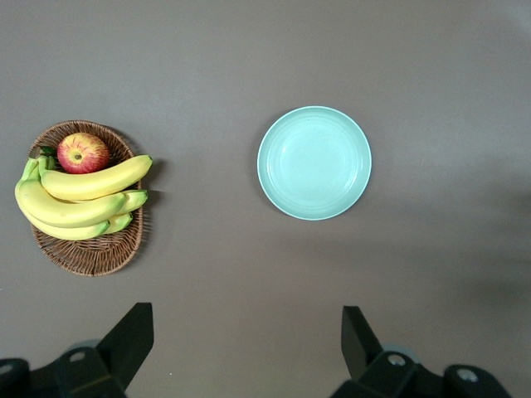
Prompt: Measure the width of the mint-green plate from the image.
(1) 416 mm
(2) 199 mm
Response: (2)

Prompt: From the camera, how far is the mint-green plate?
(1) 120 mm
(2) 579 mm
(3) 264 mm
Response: (2)

